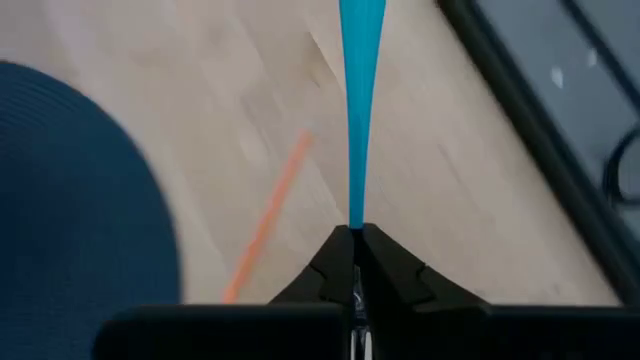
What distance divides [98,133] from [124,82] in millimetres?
46

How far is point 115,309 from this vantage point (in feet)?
0.729

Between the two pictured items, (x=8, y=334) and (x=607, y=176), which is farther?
(x=607, y=176)

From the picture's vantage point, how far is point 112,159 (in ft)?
0.792

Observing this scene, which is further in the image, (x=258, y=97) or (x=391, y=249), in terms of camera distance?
(x=258, y=97)

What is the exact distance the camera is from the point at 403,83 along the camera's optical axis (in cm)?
26.5

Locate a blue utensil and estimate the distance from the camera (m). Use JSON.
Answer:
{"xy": [357, 110], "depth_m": 0.092}

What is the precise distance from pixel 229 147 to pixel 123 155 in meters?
0.079

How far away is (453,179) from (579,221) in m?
0.100

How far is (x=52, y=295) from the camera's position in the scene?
0.730 feet

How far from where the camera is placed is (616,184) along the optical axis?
26.6cm

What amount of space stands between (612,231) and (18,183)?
43.9cm

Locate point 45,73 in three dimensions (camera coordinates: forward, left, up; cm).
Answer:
(25.2, 21.8, 8.6)

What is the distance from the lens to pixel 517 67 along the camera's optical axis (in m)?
0.251

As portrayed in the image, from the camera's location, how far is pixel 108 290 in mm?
224

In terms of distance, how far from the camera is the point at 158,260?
0.752 ft

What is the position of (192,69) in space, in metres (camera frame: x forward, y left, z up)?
(0.260, 0.104, 0.091)

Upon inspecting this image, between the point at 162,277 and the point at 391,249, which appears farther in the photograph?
the point at 162,277
